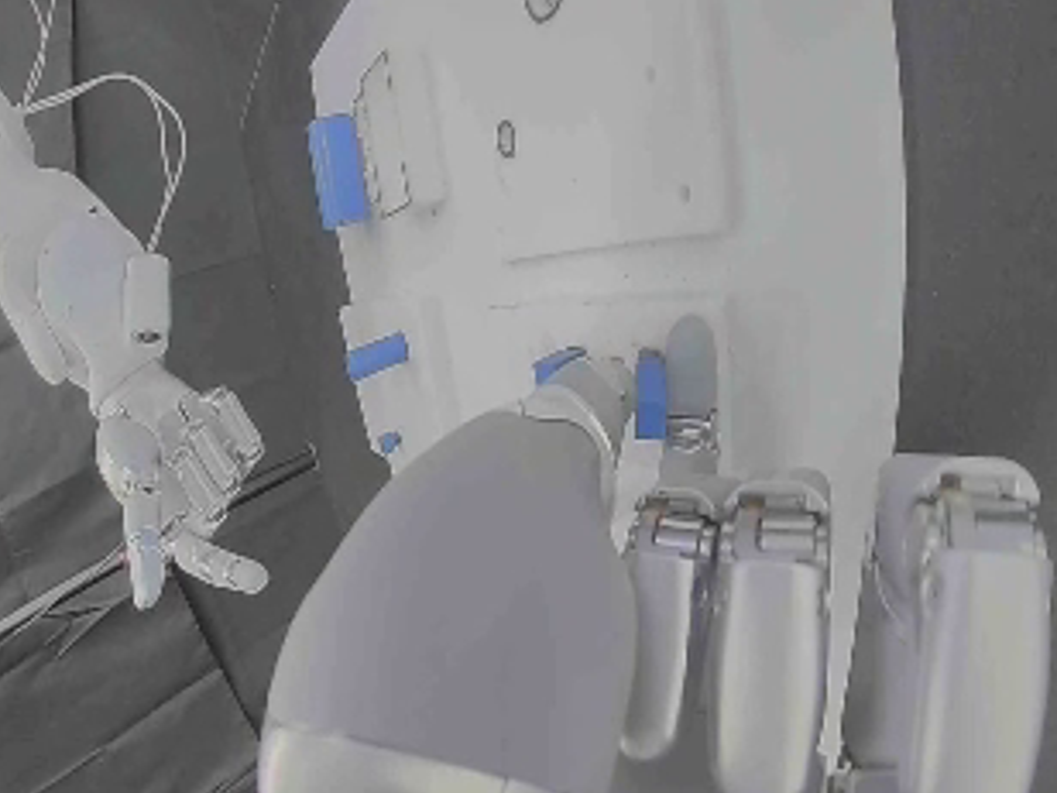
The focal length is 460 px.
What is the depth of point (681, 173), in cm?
12.9
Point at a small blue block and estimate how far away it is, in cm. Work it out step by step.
Pixel: (331, 142)
Edges: (330, 119), (347, 224)
Apparent span = sqrt((347 - 330)^2 + (224 - 119)^2) = 106 px
True span: about 5.9 cm
Distance from the camera = focal length * true span / apparent span = 460 * 5.9 / 106 = 25.6 cm
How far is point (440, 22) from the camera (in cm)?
18.5
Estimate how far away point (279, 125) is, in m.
0.43
